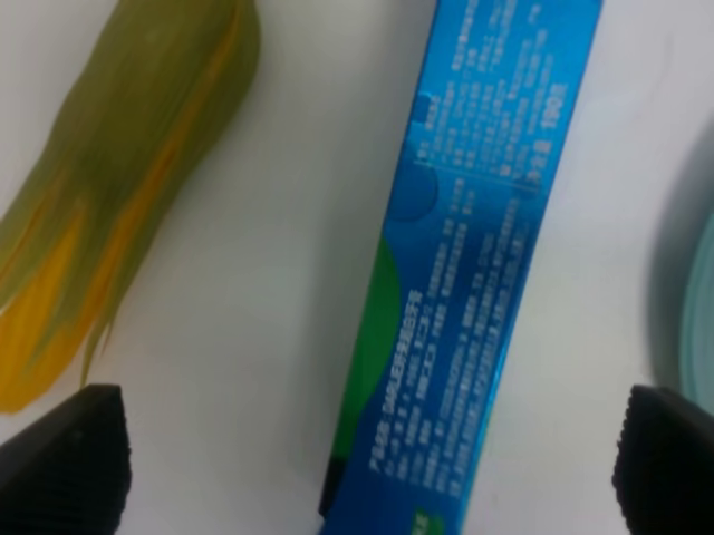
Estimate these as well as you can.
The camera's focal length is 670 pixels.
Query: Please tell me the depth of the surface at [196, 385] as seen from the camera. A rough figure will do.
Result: 261 millimetres
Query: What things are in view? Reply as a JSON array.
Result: ["blue box with white printed text", "green and orange-yellow flower bud-like object", "pale teal rounded object", "black gripper tips", "white surface"]
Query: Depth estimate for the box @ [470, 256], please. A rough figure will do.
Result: 176 millimetres
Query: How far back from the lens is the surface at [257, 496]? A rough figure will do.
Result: 261 millimetres
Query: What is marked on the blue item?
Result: Lines of small white printed text
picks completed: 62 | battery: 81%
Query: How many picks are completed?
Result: 62 picks
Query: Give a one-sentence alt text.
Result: A gripper's view of a white surface with a long item and a plant-like object on it.
